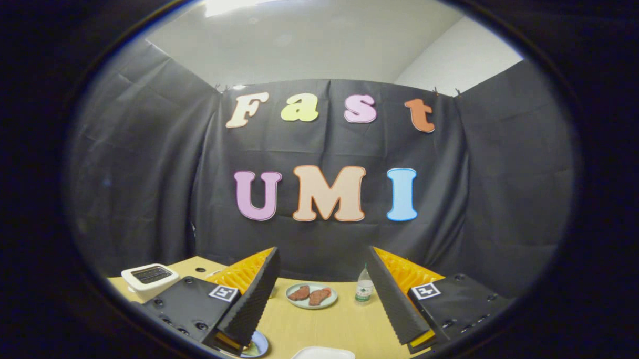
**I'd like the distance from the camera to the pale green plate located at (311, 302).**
Around 46.6 centimetres.

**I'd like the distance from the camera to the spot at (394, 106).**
I'd estimate 81.6 centimetres.

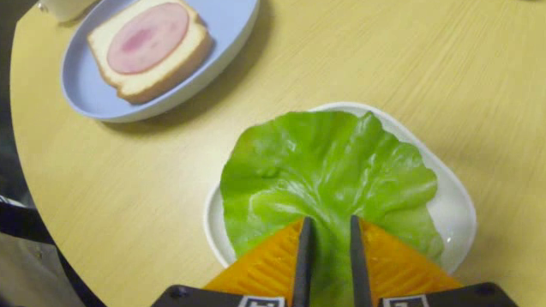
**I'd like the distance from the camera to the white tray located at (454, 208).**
Around 13.5 centimetres.

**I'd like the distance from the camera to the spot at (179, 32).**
I'd estimate 19.1 centimetres.

